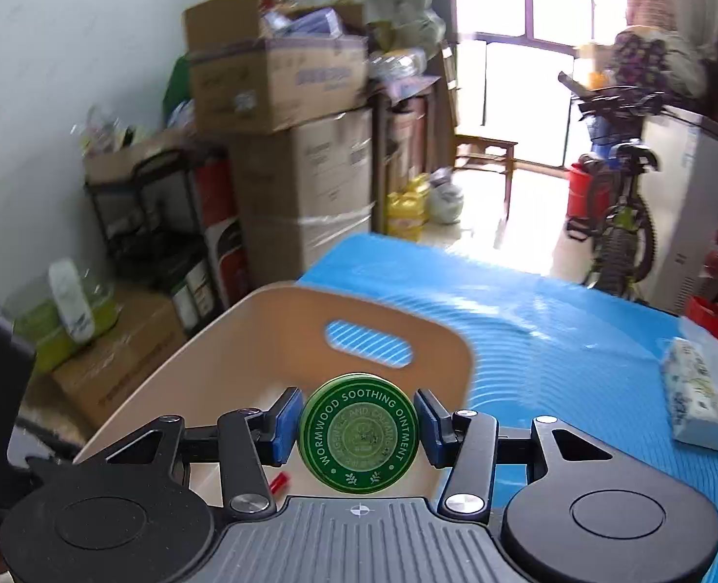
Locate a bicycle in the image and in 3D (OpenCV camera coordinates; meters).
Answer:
(615,206), at (0.702, -0.248, 0.802)

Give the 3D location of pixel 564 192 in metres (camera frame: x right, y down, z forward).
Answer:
(1.482, -0.740, 2.278)

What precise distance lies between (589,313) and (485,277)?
0.169 meters

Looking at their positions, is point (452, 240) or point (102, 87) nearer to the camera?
point (102, 87)

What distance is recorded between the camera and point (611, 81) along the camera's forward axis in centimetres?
132.3

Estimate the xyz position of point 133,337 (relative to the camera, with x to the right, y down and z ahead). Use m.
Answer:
(-0.563, 0.107, 0.782)

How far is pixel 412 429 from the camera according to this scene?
115 millimetres

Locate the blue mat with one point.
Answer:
[556, 342]

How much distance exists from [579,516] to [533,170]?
3161mm

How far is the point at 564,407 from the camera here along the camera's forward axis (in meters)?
0.326

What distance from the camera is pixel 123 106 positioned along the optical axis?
93.1cm

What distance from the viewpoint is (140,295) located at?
0.914 m

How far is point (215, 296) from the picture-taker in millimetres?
1128

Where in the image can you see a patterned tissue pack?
(698, 402)

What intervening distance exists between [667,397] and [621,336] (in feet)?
0.384

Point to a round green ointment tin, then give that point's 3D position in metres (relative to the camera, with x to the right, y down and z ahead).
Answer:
(359, 436), at (0.000, 0.048, 0.114)

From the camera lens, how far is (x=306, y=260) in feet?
3.346

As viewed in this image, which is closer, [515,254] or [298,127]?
[298,127]

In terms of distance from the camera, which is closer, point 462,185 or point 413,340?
point 413,340

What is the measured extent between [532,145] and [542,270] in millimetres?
1767

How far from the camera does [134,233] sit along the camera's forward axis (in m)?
0.941
